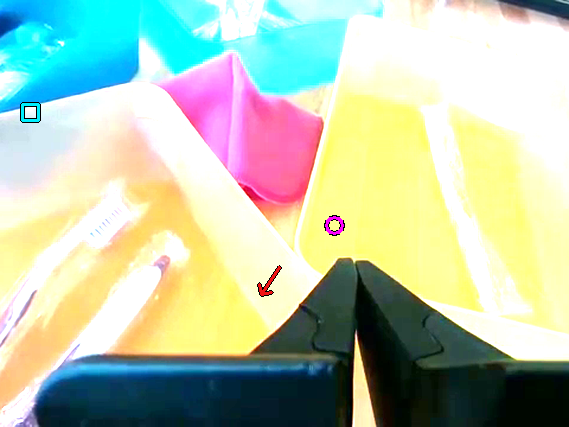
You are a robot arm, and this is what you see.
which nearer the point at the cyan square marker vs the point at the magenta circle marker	point at the cyan square marker
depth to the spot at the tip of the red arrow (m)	0.215
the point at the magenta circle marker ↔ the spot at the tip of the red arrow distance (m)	0.076
